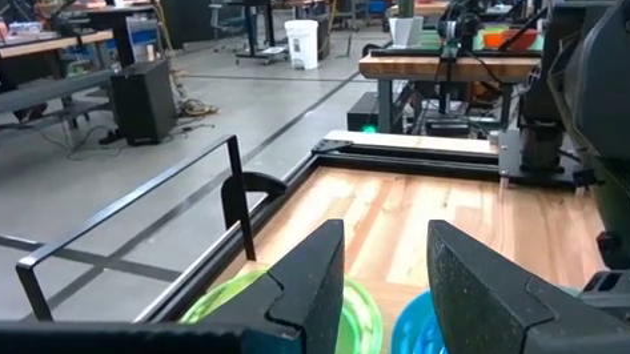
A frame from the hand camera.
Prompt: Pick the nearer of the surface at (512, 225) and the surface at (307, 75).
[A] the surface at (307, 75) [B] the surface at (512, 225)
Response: [B]

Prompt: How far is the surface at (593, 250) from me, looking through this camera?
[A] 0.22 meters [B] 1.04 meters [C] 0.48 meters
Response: [C]

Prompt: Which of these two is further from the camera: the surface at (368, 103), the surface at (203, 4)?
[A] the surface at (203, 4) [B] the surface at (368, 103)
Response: [A]

